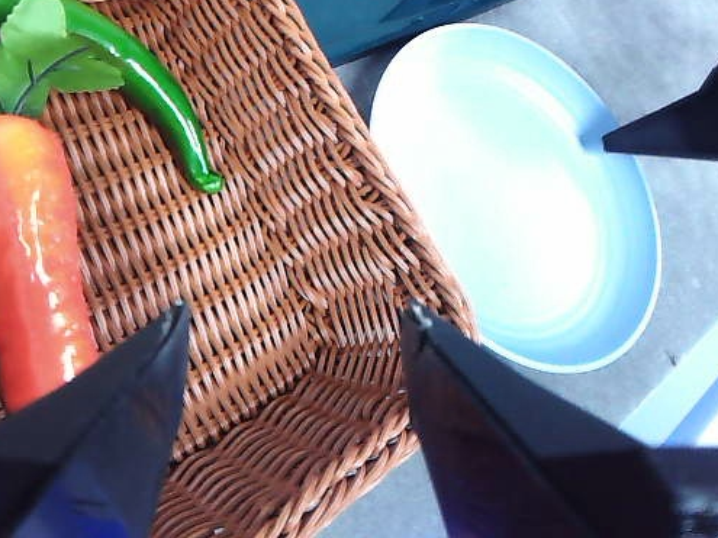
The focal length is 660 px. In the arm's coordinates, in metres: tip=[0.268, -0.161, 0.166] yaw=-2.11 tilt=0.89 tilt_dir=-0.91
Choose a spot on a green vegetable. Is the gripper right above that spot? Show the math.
Green vegetable: pixel (35, 58)
Spot straight below the gripper: (139, 433)
Gap right in the image ≈ -0.059 m
Gap up in the image ≈ 0.115 m
Image right, in the arm's axes = (cos(yaw), sin(yaw)) = (cos(-2.11), sin(-2.11)) = (-0.513, -0.858)
Image up, in the arm's axes = (-sin(yaw), cos(yaw)) = (0.858, -0.513)
Move = gap right × image right + gap up × image up = -0.059 × (-0.513, -0.858) + 0.115 × (0.858, -0.513) = (0.129, -0.008) m
Goal = tip + move = (0.268, -0.161) + (0.129, -0.008) = (0.397, -0.169) m
Length of the move = √(0.129² + (-0.008)²) = 0.129 m
Lined up (within 0.02 m)? 0.129 ≥ 0.02, so no
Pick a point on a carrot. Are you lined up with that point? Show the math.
Carrot: pixel (10, 197)
Spot straight below the gripper: (139, 433)
Gap right in the image ≈ -0.058 m
Gap up in the image ≈ 0.067 m
Image right, in the arm's axes = (cos(yaw), sin(yaw)) = (cos(-2.11), sin(-2.11)) = (-0.513, -0.858)
Image up, in the arm's axes = (-sin(yaw), cos(yaw)) = (0.858, -0.513)
Move = gap right × image right + gap up × image up = -0.058 × (-0.513, -0.858) + 0.067 × (0.858, -0.513) = (0.087, 0.015) m
Goal = tip + move = (0.268, -0.161) + (0.087, 0.015) = (0.355, -0.146) m
Length of the move = √(0.087² + 0.015²) = 0.088 m
Lined up (within 0.02 m)? 0.088 ≥ 0.02, so no
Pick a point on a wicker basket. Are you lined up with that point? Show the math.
Wicker basket: pixel (296, 263)
Spot straight below the gripper: (139, 433)
Gap right in the image ≈ 0.060 m
Gap up in the image ≈ 0.072 m
Image right, in the arm's axes = (cos(yaw), sin(yaw)) = (cos(-2.11), sin(-2.11)) = (-0.513, -0.858)
Image up, in the arm's axes = (-sin(yaw), cos(yaw)) = (0.858, -0.513)
Move = gap right × image right + gap up × image up = 0.060 × (-0.513, -0.858) + 0.072 × (0.858, -0.513) = (0.031, -0.088) m
Goal = tip + move = (0.268, -0.161) + (0.031, -0.088) = (0.299, -0.249) m
Length of the move = √(0.031² + (-0.088)²) = 0.093 m
Lined up (within 0.02 m)? 0.093 ≥ 0.02, so no
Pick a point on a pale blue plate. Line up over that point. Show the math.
Pale blue plate: pixel (486, 125)
Spot straight below the gripper: (139, 433)
Gap right in the image ≈ 0.188 m
Gap up in the image ≈ 0.180 m
Image right, in the arm's axes = (cos(yaw), sin(yaw)) = (cos(-2.11), sin(-2.11)) = (-0.513, -0.858)
Image up, in the arm's axes = (-sin(yaw), cos(yaw)) = (0.858, -0.513)
Move = gap right × image right + gap up × image up = 0.188 × (-0.513, -0.858) + 0.180 × (0.858, -0.513) = (0.058, -0.254) m
Goal = tip + move = (0.268, -0.161) + (0.058, -0.254) = (0.326, -0.415) m
Length of the move = √(0.058² + (-0.254)²) = 0.261 m
Lined up already (within 0.02 m)? 0.261 ≥ 0.02, so no
